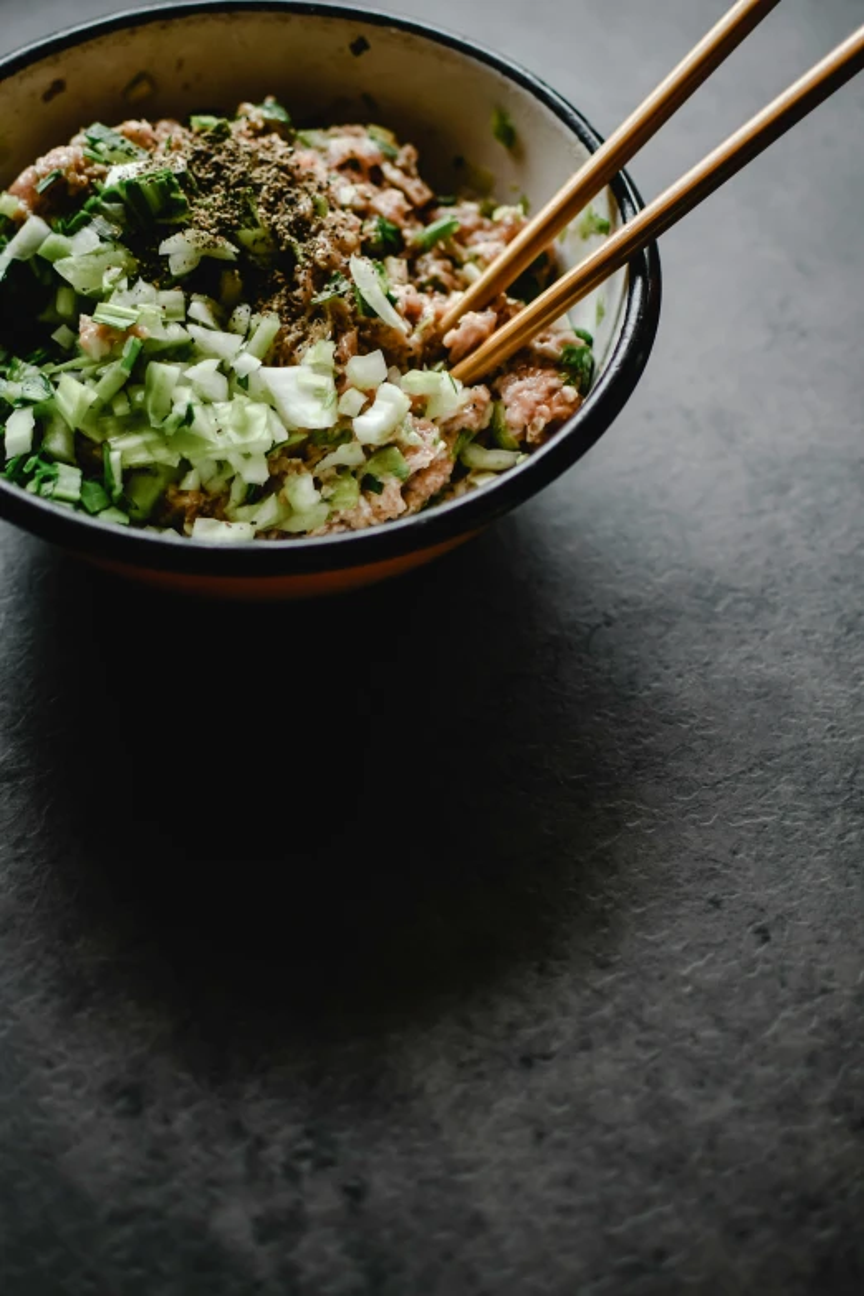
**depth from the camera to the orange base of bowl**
About 435 mm from the camera.

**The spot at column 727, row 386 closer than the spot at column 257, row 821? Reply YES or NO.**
NO

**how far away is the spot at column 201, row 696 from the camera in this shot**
It's roughly 493 mm from the lens.

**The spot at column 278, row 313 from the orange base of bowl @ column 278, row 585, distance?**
Best guess: 73 mm.

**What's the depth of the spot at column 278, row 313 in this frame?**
Estimated at 456 mm.

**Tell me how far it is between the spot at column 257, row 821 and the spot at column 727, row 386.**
That's roughly 219 mm.

